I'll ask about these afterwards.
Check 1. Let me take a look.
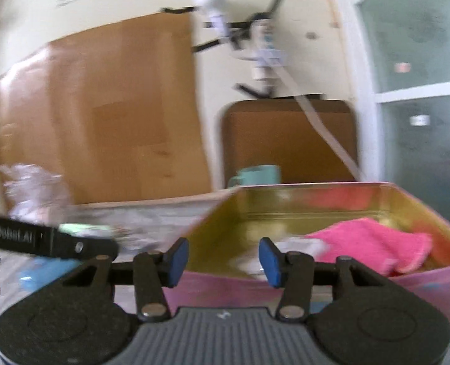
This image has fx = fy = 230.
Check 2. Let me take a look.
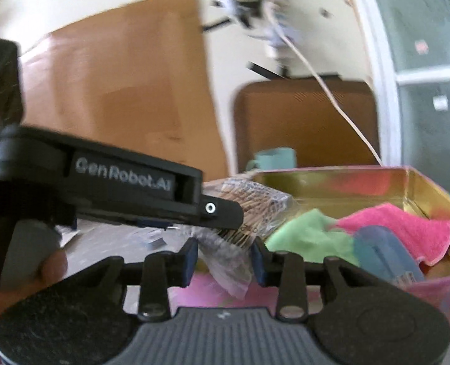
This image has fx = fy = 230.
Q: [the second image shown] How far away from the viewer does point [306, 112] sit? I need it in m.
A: 0.46 meters
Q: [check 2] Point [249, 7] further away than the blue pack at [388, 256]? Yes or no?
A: yes
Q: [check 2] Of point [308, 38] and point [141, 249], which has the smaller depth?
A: point [141, 249]
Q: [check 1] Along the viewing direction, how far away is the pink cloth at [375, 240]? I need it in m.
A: 0.26 meters
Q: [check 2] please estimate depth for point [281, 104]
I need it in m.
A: 0.46 meters
